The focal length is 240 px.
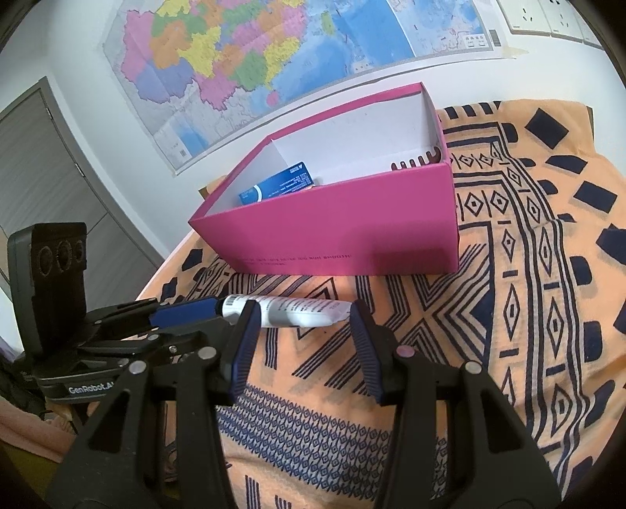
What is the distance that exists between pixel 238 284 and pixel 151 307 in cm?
16.1

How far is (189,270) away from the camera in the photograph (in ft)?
1.390

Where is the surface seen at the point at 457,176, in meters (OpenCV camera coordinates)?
(0.197, -0.089, 0.254)

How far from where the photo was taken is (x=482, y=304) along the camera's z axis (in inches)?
5.53

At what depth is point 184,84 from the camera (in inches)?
17.31

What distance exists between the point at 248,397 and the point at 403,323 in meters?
0.148

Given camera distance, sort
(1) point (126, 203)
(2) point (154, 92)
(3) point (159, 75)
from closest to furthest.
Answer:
(3) point (159, 75) < (2) point (154, 92) < (1) point (126, 203)

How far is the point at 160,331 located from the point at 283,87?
43.6 cm

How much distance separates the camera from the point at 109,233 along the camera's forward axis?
107.2 centimetres

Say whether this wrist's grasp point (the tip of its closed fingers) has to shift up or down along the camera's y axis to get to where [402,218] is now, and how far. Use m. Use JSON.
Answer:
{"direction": "up", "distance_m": 0.056}

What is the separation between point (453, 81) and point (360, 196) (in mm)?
299

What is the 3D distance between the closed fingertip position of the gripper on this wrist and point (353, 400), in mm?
82

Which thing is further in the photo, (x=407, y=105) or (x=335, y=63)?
(x=335, y=63)

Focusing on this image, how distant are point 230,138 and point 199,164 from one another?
0.578 ft

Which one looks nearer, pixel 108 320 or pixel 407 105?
pixel 108 320

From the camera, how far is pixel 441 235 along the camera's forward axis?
0.152 meters

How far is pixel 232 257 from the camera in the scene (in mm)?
303

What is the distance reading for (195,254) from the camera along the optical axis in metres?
0.463

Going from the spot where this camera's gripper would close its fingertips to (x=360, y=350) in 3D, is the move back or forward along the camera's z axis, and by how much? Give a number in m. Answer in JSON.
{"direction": "back", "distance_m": 0.034}

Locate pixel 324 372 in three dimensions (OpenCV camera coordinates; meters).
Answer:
(0.017, 0.101, 0.172)

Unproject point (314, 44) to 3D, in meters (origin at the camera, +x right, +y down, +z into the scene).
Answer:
(0.019, -0.332, 0.293)

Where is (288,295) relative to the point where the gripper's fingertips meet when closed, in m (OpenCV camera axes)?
(-0.018, 0.018, 0.129)

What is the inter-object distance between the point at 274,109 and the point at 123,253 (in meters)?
1.289

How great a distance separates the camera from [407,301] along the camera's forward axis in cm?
18.2

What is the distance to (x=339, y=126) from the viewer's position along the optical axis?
0.352 metres

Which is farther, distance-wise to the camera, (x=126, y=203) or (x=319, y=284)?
(x=126, y=203)

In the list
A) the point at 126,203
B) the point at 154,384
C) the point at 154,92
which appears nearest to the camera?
the point at 154,384
